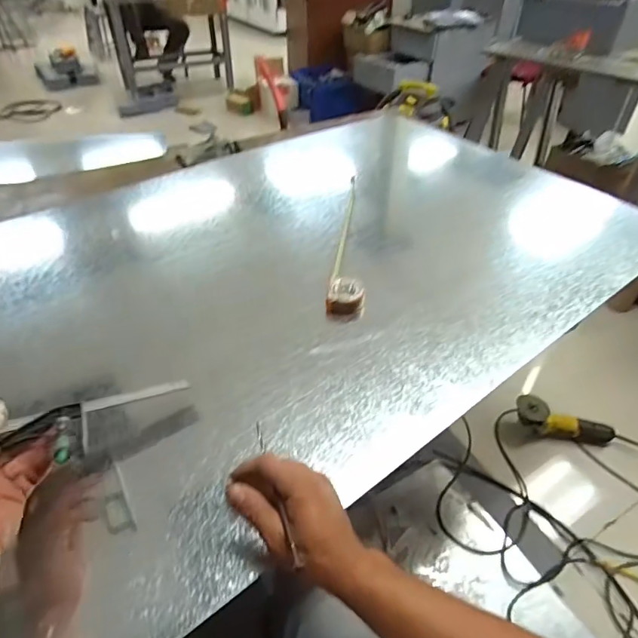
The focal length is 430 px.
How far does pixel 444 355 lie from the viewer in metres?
0.602

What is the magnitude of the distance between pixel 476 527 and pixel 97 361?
974mm

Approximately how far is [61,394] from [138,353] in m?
0.110

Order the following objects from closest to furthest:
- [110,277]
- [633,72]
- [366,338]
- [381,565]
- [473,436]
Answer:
[381,565]
[366,338]
[110,277]
[473,436]
[633,72]

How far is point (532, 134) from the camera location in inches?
83.64

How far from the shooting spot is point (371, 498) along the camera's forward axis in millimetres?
1110

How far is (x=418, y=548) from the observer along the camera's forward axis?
1.051 m

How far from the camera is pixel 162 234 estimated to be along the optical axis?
81.2 centimetres

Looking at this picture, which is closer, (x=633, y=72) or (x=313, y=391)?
(x=313, y=391)

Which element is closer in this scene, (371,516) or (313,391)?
(313,391)

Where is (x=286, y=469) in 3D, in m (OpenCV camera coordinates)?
(-0.029, 0.137, 0.396)

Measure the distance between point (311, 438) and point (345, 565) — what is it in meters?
0.160

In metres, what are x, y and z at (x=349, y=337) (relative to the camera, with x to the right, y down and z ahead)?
(0.044, 0.027, 0.630)

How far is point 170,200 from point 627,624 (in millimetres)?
1333

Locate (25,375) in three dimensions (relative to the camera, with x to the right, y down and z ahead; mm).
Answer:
(-393, 76, 580)

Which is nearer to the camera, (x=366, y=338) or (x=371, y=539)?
(x=366, y=338)

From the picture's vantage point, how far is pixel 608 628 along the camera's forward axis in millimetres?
944

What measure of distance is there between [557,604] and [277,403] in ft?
2.965

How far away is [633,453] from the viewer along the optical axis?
123.7 cm

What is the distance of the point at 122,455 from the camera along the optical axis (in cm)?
53.5

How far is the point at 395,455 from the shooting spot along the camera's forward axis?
0.494 m

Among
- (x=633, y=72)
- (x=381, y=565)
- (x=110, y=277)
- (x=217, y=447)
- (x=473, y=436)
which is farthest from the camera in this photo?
(x=633, y=72)

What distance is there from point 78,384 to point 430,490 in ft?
2.990
